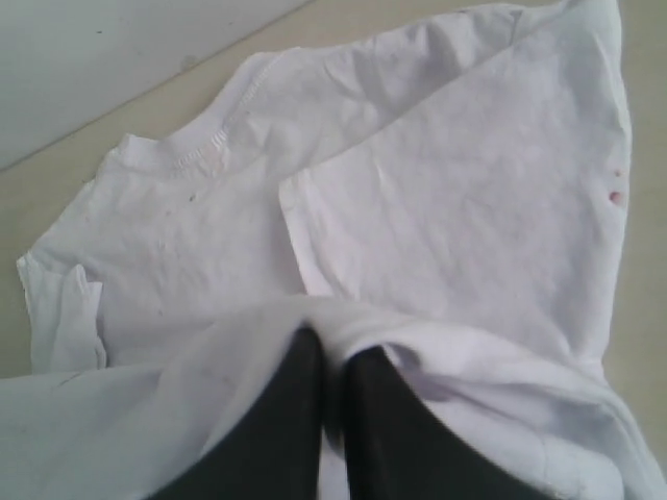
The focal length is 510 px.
<question>camera to the surface at x=630, y=182 distance pls</question>
<answer>about 201 mm</answer>
<question>For this image, determine the depth of the surface at x=20, y=261.</question>
<answer>about 499 mm</answer>
<question>Find the distance between the surface at x=417, y=65 and the camera.</question>
<answer>about 264 mm</answer>
<question>How far off is the surface at x=202, y=91 from whoever took this picture?</question>
<answer>about 370 mm</answer>
<question>The surface at x=295, y=381 vs the surface at x=53, y=169: is the first one nearer the camera? True or false?</question>
<answer>true</answer>
